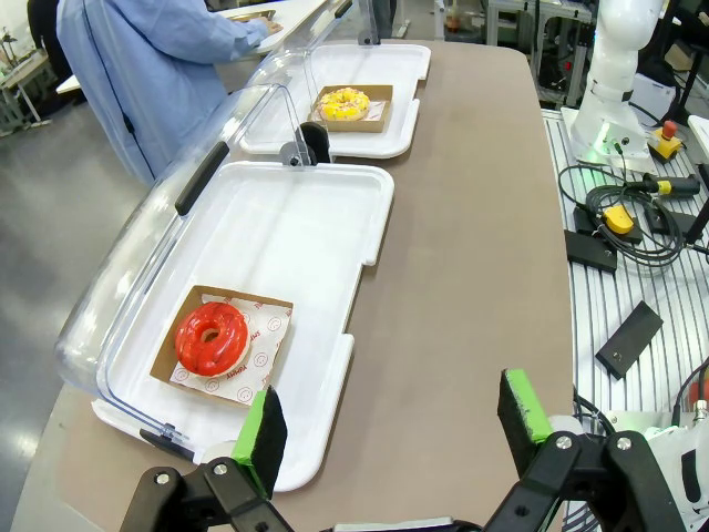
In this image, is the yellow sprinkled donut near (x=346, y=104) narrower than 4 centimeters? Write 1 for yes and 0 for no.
0
